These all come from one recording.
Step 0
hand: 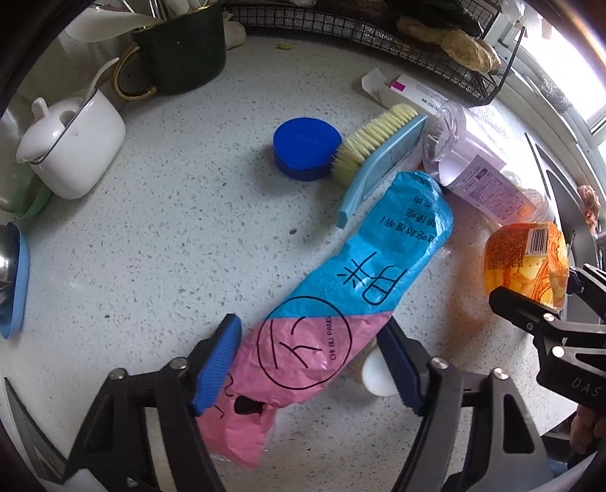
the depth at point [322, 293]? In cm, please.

9.5

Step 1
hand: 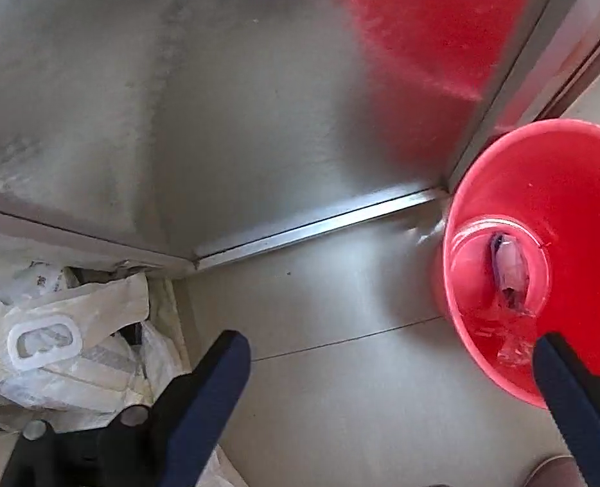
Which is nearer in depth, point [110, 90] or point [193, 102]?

point [110, 90]

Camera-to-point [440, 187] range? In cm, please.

40.1

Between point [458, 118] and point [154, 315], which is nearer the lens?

point [458, 118]

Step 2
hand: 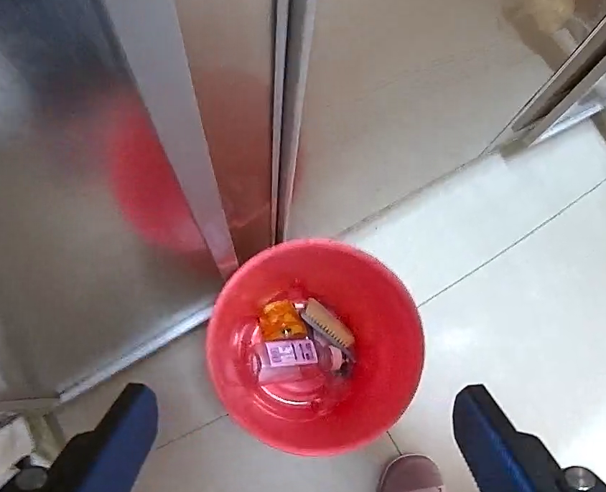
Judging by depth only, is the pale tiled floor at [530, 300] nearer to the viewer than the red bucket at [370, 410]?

no

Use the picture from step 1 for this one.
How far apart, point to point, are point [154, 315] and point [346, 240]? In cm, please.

23.8

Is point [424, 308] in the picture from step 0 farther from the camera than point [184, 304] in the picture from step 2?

no

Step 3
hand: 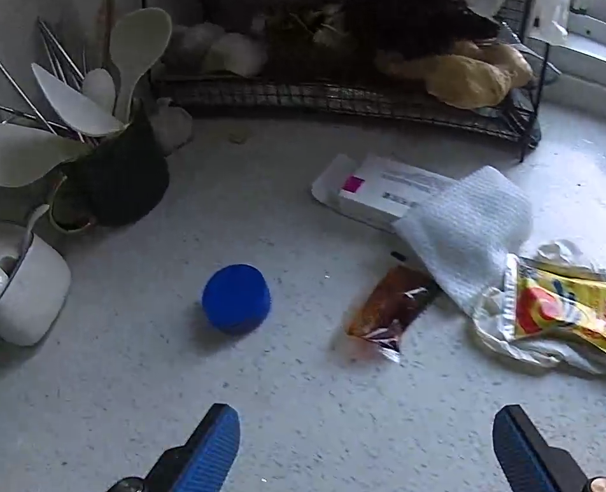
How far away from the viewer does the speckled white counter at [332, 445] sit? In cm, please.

19.6

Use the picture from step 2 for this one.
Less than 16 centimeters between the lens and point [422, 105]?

no

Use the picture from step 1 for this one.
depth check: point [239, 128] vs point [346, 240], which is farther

point [346, 240]

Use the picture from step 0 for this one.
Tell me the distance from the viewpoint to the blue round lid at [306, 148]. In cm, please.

13.1

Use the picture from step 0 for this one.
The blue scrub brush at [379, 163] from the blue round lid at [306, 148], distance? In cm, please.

4.4

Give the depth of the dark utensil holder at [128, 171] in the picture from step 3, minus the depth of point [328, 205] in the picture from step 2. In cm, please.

-17.0

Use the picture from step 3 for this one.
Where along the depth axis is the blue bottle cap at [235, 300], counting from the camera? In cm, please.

24.3

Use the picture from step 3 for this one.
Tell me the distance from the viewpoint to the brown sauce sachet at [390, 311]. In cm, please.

23.3

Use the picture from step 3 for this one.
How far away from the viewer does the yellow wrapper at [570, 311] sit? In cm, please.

20.4

